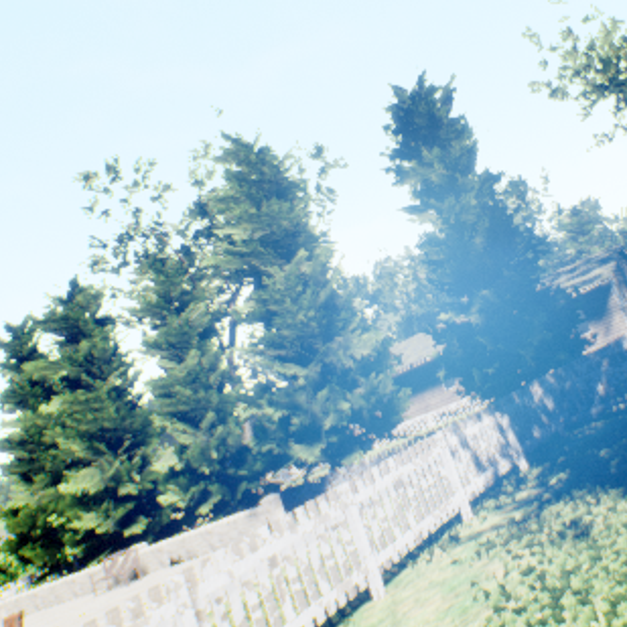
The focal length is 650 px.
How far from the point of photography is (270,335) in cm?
2324

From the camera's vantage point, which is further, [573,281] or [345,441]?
[573,281]

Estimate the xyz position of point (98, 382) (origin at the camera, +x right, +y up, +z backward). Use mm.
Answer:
(-8121, -2525, -28543)

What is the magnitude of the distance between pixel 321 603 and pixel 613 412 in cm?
1020

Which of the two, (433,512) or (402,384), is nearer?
(433,512)

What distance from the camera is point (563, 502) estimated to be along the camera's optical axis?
28.6 feet

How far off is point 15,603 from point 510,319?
22715mm

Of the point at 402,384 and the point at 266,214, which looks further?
the point at 402,384

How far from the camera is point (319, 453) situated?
2129 cm

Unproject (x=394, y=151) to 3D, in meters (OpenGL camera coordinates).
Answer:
(2.86, 5.62, -21.75)

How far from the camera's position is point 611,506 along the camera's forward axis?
7.48 meters

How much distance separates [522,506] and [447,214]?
11.9 meters

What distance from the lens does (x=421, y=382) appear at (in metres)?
44.9

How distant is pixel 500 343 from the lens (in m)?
18.3

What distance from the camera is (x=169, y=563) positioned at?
2390 cm

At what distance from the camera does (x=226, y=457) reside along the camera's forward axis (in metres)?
26.7

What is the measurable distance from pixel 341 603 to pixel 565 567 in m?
2.82

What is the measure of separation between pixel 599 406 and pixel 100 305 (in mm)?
22543

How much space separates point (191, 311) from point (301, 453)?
28.5ft

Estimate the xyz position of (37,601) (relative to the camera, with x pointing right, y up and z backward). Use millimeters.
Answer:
(-9946, -10682, -28701)

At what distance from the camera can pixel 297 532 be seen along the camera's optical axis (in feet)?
26.1

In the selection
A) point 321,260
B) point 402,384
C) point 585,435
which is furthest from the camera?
point 402,384

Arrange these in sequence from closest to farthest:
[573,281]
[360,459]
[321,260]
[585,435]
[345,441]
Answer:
[585,435] < [360,459] < [345,441] < [321,260] < [573,281]
